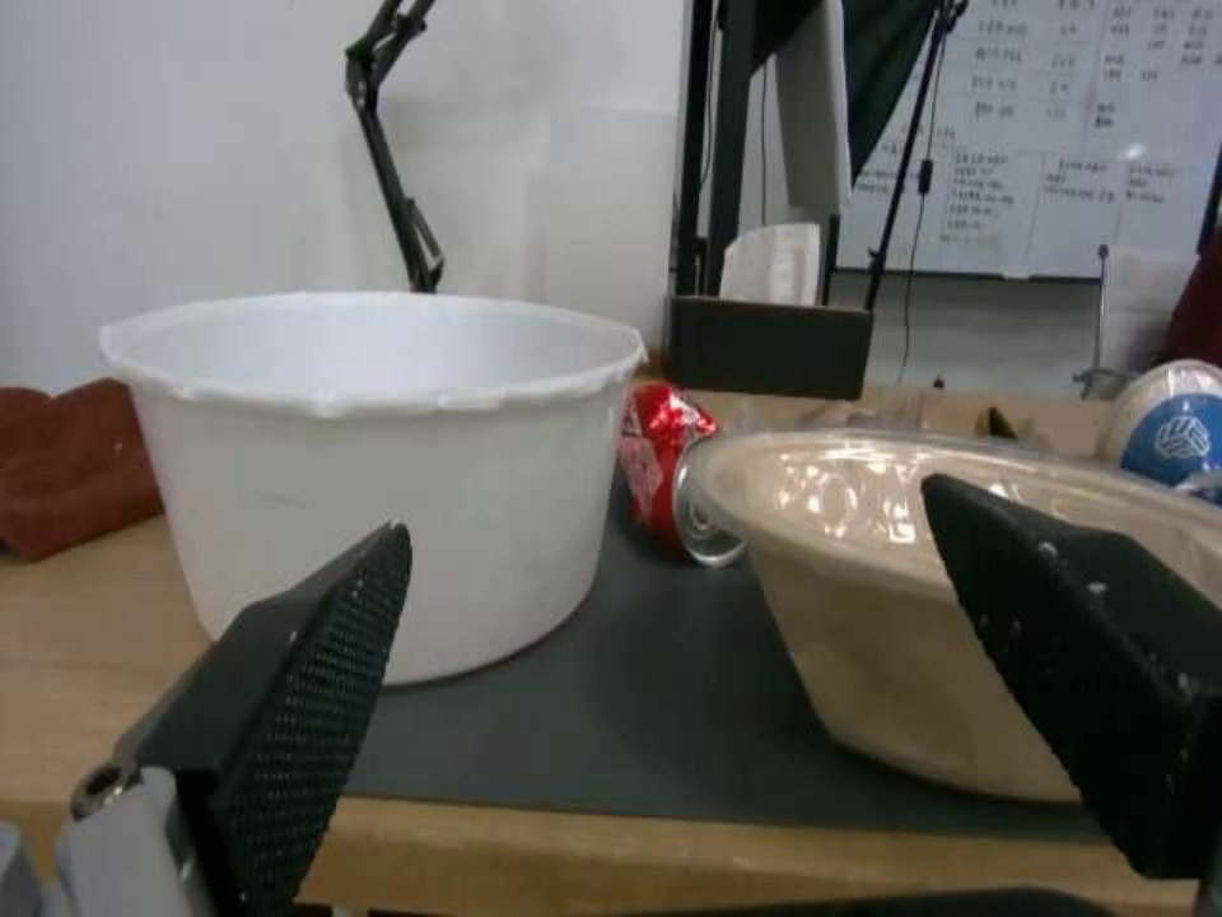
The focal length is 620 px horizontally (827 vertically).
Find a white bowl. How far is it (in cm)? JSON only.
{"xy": [307, 418], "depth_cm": 18.4}
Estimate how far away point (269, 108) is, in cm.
75.0
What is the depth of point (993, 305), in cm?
284.1
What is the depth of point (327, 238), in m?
0.786
